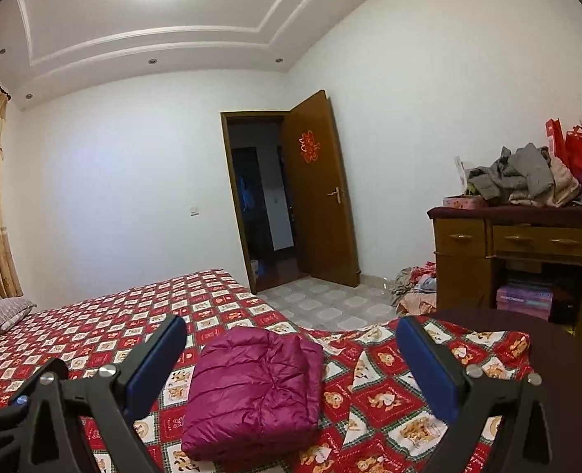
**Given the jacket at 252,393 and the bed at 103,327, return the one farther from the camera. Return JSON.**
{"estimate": "bed"}

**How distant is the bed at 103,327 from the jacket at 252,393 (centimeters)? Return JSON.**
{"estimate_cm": 90}

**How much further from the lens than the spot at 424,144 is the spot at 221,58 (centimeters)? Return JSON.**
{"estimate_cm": 79}

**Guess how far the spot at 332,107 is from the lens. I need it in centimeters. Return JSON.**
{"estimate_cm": 226}

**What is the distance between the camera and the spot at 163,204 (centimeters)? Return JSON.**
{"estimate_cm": 223}

